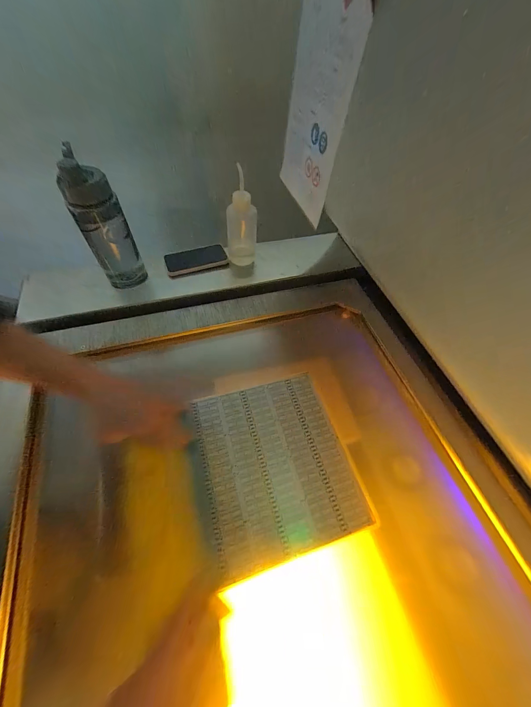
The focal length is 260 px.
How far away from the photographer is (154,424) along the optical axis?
48.5cm

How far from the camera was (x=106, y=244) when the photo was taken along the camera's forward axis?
54.0 centimetres

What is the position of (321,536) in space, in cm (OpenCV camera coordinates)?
(9.3, 30.7, 42.9)

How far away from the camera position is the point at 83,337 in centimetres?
55.5

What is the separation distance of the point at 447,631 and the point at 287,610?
398 mm

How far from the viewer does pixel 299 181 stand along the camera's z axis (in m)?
0.595

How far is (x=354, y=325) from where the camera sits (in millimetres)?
721

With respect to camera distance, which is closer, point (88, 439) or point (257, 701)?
point (88, 439)

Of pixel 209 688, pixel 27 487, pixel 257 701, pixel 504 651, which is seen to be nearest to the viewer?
pixel 209 688

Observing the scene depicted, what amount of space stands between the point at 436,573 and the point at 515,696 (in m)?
0.205

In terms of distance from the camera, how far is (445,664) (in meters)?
0.596

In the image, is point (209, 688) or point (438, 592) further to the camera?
point (438, 592)

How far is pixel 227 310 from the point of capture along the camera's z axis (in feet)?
2.151

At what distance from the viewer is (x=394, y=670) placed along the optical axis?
0.614 m

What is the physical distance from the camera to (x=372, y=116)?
31.4cm

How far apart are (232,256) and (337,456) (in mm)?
580

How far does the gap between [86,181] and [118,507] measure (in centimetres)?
58.9

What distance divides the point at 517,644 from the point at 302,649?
0.488m

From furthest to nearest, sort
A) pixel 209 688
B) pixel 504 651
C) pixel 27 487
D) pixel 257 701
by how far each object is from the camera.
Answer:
pixel 257 701 > pixel 504 651 > pixel 27 487 > pixel 209 688

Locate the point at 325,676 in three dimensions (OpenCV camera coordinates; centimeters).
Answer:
(14.8, 79.9, 63.2)

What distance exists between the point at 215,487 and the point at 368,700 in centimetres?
66.0

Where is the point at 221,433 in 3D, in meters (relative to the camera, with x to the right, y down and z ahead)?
(-0.086, 0.158, 0.505)

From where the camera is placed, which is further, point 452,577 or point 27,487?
point 452,577
